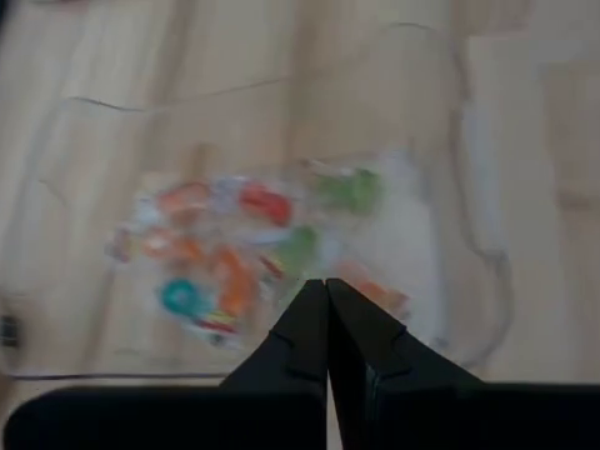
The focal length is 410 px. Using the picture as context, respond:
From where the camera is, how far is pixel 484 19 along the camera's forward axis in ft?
1.06

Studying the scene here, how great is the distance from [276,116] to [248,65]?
66mm

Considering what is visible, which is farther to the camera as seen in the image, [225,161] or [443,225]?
[225,161]

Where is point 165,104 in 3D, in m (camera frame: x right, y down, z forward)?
(-0.126, -0.113, 0.373)

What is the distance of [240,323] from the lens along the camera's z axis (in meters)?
0.29

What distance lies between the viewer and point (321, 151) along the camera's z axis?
1.040 feet

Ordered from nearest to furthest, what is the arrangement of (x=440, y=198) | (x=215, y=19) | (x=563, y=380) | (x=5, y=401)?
1. (x=563, y=380)
2. (x=440, y=198)
3. (x=5, y=401)
4. (x=215, y=19)

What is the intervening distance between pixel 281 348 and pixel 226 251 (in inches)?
9.66

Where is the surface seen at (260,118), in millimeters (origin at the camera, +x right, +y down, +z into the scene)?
(-34, -90, 341)

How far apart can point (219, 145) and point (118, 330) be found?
0.17 meters

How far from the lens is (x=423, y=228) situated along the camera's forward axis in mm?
279

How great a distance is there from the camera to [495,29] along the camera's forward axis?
0.32 meters

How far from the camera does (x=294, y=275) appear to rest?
0.948ft

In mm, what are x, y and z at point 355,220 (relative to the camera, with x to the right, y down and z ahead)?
(39, -3, 292)

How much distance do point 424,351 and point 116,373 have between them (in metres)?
0.29

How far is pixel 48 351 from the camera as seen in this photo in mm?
316

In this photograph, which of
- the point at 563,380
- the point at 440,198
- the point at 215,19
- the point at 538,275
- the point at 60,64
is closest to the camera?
the point at 563,380

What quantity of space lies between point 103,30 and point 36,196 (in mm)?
198

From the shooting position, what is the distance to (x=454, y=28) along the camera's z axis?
326mm

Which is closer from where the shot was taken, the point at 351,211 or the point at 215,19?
the point at 351,211

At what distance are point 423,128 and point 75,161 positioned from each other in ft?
1.03

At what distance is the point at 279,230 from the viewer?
0.30 m

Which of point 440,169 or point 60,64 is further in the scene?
point 60,64
